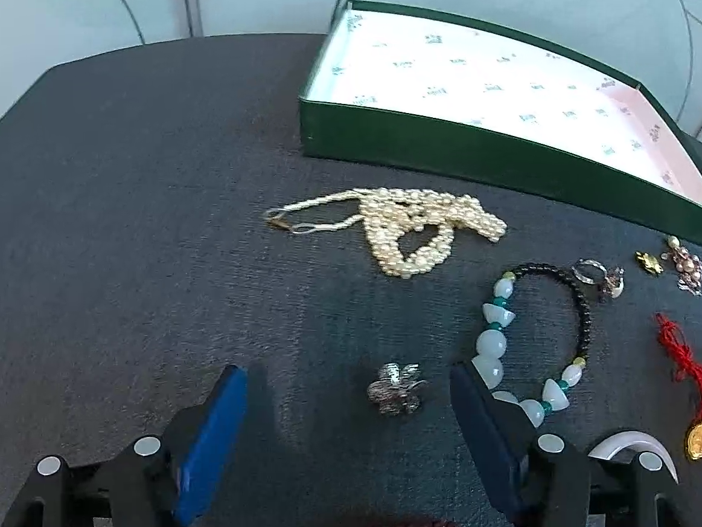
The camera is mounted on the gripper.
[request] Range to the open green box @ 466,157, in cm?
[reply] 17.8 cm
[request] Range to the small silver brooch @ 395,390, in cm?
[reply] 13.0 cm
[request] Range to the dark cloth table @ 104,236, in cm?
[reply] 15.9 cm
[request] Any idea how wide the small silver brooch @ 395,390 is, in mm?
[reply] 20 mm
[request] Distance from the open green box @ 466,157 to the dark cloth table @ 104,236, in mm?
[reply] 192 mm
